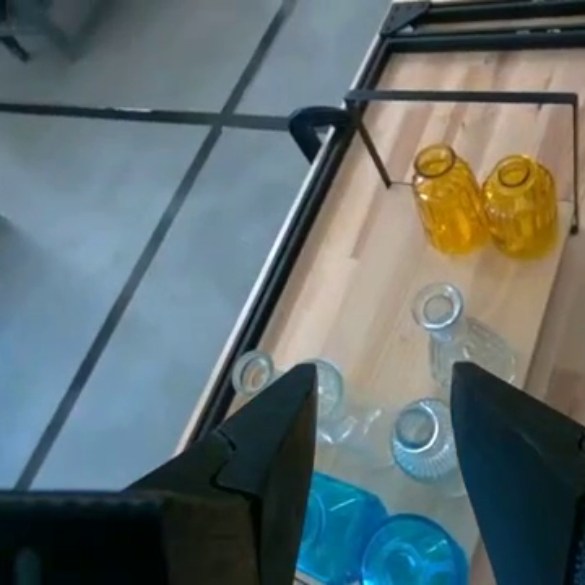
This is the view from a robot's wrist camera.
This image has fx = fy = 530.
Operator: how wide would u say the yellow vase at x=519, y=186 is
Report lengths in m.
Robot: roughly 0.06 m
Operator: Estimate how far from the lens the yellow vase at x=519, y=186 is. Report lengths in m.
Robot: roughly 0.42 m
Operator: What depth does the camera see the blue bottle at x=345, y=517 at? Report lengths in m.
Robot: roughly 0.36 m
